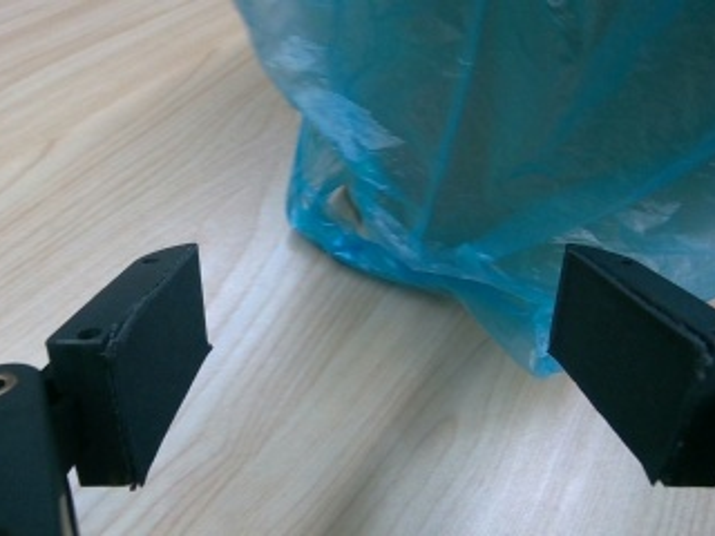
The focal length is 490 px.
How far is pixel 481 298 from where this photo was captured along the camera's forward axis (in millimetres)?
191

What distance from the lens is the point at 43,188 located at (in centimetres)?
21.7

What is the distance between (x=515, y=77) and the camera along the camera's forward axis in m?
0.128

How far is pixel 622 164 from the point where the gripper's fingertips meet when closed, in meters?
0.073

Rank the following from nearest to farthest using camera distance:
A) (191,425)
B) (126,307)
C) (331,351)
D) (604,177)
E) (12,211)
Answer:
1. (126,307)
2. (604,177)
3. (191,425)
4. (331,351)
5. (12,211)

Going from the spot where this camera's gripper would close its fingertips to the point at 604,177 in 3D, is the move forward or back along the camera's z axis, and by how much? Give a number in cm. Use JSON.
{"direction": "forward", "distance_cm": 2.3}

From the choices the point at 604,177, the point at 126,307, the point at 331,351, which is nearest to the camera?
the point at 126,307

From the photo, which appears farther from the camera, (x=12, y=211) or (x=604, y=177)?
(x=12, y=211)

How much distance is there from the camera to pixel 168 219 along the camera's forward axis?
21.4cm

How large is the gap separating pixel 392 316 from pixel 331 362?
1.28 inches

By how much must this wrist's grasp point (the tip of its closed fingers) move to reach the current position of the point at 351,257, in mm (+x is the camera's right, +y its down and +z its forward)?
(-9, -6, 94)

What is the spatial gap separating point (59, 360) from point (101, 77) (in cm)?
25.7

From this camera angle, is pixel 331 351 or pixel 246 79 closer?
pixel 331 351

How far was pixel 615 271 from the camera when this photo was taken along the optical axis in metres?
0.086

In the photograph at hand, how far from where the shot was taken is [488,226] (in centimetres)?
16.5

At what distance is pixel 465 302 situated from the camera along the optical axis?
196 mm

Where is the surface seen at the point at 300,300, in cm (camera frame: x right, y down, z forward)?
(-2.3, 1.3, 19.8)

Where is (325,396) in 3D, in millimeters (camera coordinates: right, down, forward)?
(-12, 47, 175)

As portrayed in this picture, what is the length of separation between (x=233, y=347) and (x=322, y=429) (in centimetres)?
4.6

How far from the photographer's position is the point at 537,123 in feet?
0.438

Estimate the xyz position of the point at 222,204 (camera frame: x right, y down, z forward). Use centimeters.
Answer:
(-6.3, -2.9, 22.3)

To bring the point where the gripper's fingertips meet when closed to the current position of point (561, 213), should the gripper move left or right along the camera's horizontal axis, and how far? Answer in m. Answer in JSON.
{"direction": "right", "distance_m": 0.053}

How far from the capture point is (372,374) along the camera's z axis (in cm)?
18.2

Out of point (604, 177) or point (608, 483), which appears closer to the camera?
point (604, 177)

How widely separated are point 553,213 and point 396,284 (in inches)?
3.06

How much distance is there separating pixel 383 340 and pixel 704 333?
130mm

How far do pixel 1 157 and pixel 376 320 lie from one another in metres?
0.194
